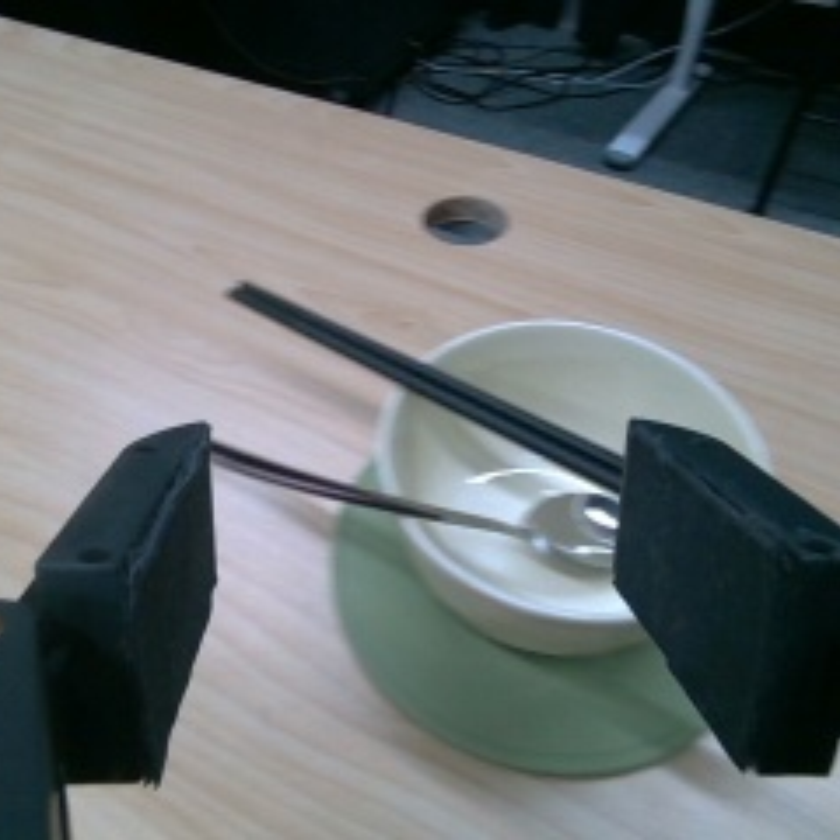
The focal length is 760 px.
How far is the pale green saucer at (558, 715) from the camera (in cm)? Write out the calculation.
Real size ≈ 12.5 cm
Edges: (336, 588), (672, 754)
Apparent size = √((672 - 336)² + (754 - 588)²) = 375 px
Depth = focal length · real size / apparent size = 760 · 12.5 / 375 = 25.3 cm
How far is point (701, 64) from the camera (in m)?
1.858
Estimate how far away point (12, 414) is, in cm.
35.7
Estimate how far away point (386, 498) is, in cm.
23.2
